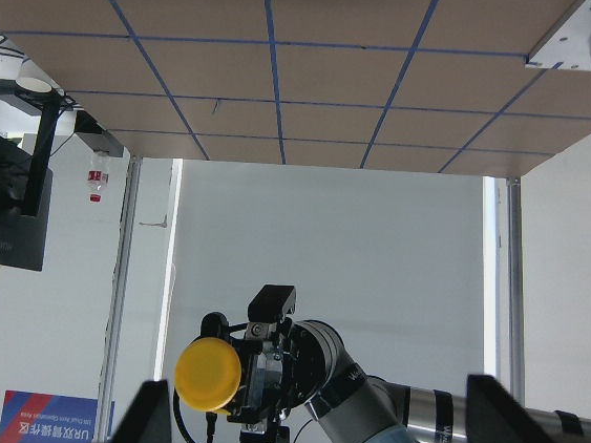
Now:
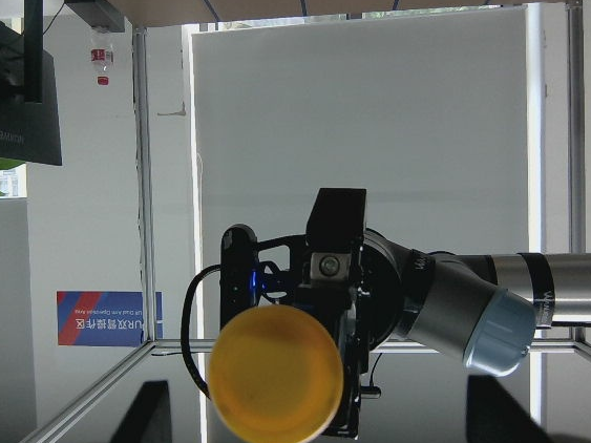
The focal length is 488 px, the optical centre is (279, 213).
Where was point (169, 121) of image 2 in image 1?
[150, 230]
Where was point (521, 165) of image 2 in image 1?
[477, 308]
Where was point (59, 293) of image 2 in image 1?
[8, 392]
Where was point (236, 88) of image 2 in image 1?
[218, 207]
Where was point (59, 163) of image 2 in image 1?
[39, 269]
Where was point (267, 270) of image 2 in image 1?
moved
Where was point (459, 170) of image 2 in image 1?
[420, 307]
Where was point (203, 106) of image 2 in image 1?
[184, 220]
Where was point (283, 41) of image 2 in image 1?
[267, 171]
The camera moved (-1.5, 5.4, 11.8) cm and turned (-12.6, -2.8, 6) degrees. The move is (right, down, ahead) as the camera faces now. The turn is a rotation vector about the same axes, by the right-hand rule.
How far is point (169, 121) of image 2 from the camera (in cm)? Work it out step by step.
Match in image 1: (150, 230)
Lens distortion: small
Corrected for the turn = (150, 230) rotated by (12.6, 2.8, -6) degrees = (171, 135)
Shift in y = 135 − 121 = 14 px
Pixels from centre = 135 − 213 = -78 px
Depth = (focal length × move down − pixels from centre × move ahead) ÷ shift = (488 × 5.4 − (-78) × 11.8) ÷ 14 = (2635.2 − (-920.4)) ÷ 14 = 3555.6 ÷ 14 = 254.0 cm
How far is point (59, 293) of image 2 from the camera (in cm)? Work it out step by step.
Match in image 1: (8, 392)
Lens distortion: small
Corrected for the turn = (8, 392) rotated by (12.6, 2.8, -6) degrees = (66, 298)
Shift in x = 66 − 59 = 7 px, too small to triangulate
Depth by eye ≈ 264.6 cm
